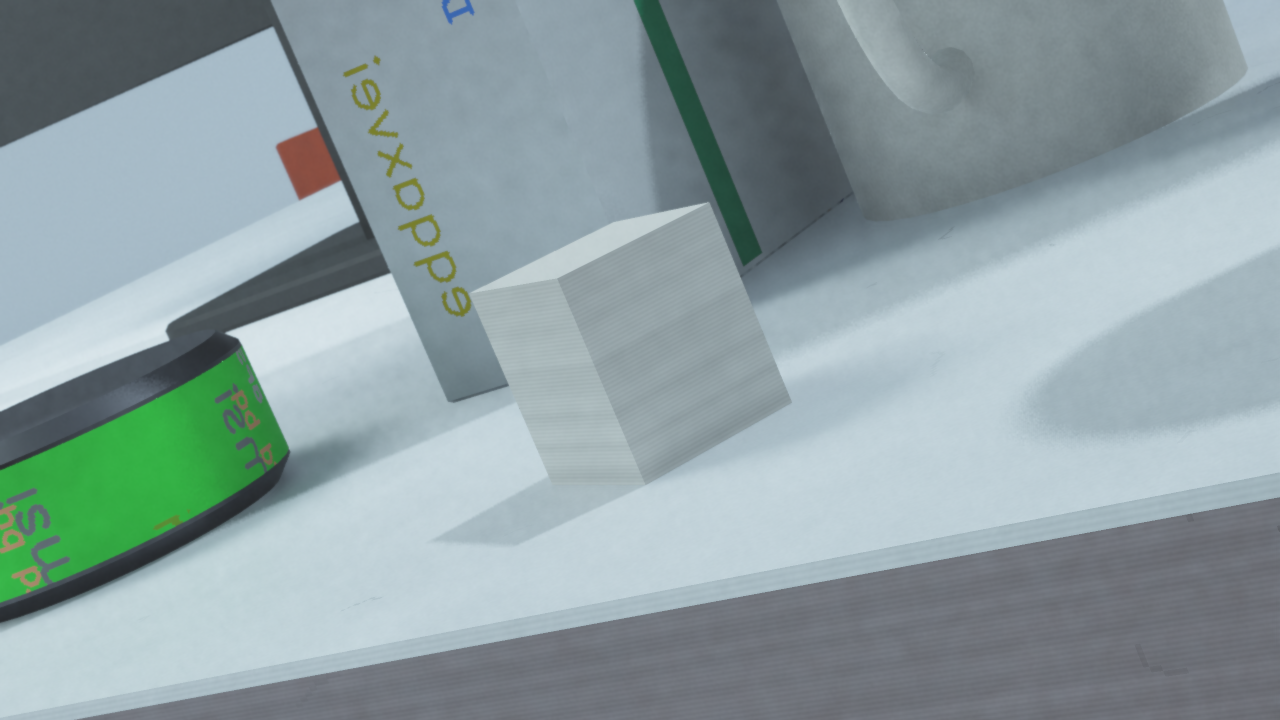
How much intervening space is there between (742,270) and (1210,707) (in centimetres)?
26.5

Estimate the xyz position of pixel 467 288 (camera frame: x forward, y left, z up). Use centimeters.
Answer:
(49.3, 3.7, 1.5)

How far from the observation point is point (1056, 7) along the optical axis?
1.537 feet

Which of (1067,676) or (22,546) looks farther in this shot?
(22,546)

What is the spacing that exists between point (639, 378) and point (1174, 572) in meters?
0.121

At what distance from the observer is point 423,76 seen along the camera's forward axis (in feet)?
1.572

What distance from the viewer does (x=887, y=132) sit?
0.490m

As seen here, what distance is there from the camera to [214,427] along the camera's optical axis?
476mm

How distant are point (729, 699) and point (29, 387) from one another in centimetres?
79.6

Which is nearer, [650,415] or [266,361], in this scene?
[650,415]

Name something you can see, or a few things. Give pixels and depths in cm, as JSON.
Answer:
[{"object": "block", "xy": [632, 349], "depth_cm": 35.5}]

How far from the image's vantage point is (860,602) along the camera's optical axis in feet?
0.904

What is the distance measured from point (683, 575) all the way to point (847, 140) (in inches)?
8.83

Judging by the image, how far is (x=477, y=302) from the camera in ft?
1.233

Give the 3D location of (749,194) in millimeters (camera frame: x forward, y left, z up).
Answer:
(521, -25, 38)

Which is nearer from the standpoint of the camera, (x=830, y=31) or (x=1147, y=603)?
(x=1147, y=603)

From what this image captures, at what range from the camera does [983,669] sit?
26.9 cm

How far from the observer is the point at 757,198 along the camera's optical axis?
0.524 meters
